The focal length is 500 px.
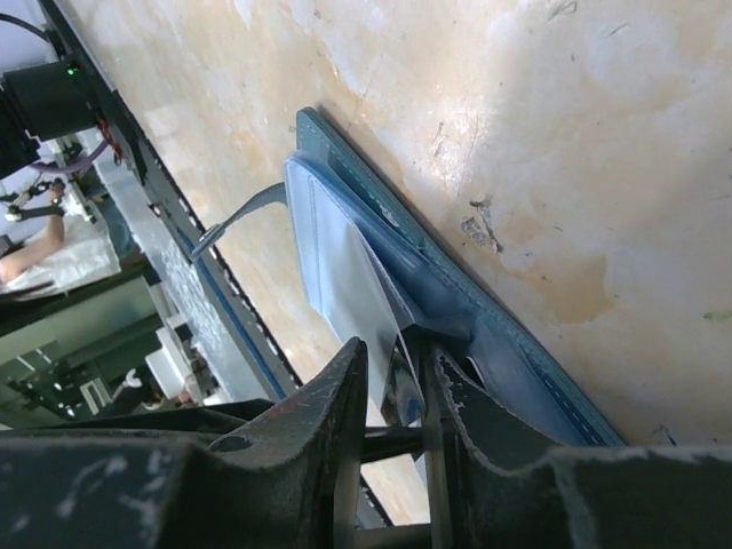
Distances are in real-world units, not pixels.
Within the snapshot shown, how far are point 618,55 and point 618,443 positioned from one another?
0.08m

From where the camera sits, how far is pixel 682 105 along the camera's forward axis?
0.06 meters

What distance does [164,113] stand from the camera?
32.8cm

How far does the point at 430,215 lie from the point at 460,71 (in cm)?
3.9

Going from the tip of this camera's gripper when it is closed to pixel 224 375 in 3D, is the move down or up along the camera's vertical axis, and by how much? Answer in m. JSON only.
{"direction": "down", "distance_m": 0.127}

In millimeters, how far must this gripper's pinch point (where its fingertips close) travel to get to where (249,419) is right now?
74

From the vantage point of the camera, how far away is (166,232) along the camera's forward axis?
562 mm

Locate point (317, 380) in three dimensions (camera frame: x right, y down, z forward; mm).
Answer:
(-10, 23, 108)

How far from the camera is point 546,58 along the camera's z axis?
7.6 cm

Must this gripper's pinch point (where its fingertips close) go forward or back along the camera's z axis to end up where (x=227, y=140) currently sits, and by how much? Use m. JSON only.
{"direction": "forward", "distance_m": 0.090}

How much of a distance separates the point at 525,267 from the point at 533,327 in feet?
0.05

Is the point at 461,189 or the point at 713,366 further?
the point at 461,189

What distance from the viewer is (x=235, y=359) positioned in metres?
0.56

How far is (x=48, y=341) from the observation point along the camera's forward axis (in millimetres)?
5536

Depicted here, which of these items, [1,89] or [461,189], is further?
[1,89]

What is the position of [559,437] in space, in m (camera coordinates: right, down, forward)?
(0.044, 0.037, 0.109)

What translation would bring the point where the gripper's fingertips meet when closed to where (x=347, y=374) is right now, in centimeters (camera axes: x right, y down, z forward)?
(-1.3, 0.1, -3.7)

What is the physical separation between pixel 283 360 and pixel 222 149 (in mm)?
178

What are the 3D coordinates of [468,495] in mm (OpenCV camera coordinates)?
(14, 30, 66)

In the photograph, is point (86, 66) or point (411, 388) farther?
point (86, 66)

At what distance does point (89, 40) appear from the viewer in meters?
0.43

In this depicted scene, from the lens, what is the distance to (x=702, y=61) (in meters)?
0.06

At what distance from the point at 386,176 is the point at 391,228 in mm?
15

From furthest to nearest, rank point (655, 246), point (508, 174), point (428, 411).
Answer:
1. point (428, 411)
2. point (508, 174)
3. point (655, 246)

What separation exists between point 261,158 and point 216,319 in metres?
0.35

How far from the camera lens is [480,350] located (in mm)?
122

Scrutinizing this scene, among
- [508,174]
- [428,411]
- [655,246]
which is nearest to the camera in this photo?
[655,246]
